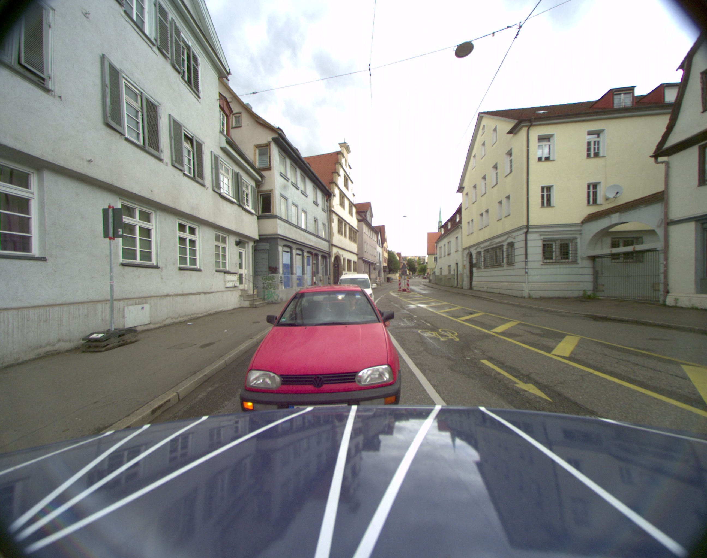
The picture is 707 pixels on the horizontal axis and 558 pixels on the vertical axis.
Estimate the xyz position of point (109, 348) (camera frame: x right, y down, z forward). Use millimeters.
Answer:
(-4964, 1340, 5020)

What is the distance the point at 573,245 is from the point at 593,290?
9.52 feet

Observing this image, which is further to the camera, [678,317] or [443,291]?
[443,291]

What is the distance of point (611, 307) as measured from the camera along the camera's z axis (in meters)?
11.5

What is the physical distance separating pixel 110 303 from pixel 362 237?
33133 millimetres

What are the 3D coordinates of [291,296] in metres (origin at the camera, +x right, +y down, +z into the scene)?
(-3.98, 0.93, 15.64)

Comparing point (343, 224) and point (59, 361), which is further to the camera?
point (343, 224)

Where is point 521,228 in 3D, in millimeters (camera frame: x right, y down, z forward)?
(10604, -3391, 15833)

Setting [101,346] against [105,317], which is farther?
[105,317]

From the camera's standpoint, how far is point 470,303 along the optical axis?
14.6 m

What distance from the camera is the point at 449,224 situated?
35.3 meters

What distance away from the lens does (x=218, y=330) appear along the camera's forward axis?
24.7 feet

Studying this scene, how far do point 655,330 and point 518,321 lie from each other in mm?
3502

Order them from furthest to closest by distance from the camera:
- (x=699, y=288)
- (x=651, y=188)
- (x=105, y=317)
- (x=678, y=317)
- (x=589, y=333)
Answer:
(x=651, y=188), (x=699, y=288), (x=678, y=317), (x=589, y=333), (x=105, y=317)

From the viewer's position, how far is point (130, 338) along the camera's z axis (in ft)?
18.0

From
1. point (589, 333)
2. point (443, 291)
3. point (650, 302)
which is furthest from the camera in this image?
point (443, 291)

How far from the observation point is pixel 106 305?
5159 mm

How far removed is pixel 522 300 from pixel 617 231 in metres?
6.59

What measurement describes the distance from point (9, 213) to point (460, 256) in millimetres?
30255

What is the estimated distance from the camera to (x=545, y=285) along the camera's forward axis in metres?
15.4

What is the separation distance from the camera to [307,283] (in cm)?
1844

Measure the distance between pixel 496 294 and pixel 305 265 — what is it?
14771 millimetres

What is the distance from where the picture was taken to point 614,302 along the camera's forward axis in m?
12.8
